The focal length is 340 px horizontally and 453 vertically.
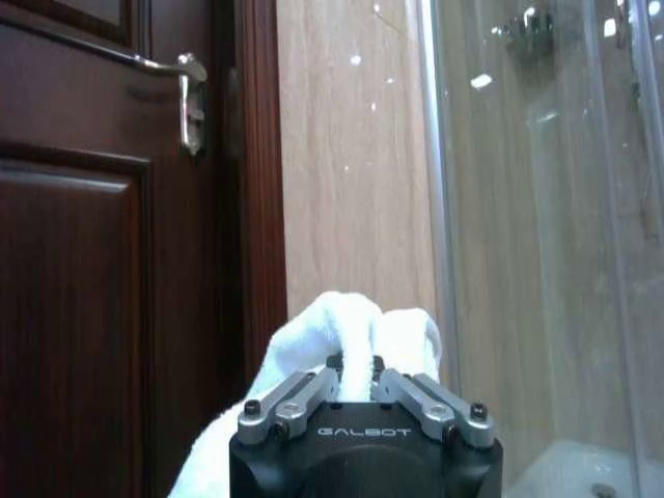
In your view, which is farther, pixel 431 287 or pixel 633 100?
pixel 431 287

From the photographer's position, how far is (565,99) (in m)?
0.723

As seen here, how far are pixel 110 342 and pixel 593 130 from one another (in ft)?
3.091

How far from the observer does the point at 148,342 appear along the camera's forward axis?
0.554m

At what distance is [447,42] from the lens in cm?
94.1

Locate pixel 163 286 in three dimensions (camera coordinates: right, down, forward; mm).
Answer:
(-294, 40, 573)

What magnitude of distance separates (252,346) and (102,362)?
0.225 meters

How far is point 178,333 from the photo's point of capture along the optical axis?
22.88 inches

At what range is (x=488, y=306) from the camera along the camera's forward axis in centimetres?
83.5

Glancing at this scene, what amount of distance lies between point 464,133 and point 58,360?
92.6 cm

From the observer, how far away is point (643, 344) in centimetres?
62.9

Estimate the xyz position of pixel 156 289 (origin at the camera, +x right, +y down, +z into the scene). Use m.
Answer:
(-0.303, 0.044, 0.567)

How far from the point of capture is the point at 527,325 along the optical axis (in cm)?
76.8

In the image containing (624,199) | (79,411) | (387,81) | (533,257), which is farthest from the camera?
(387,81)

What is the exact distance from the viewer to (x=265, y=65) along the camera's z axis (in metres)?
0.609

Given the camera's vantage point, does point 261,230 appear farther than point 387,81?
No

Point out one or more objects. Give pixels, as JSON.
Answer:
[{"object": "towel", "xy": [353, 332]}]

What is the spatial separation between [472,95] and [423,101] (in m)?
0.130
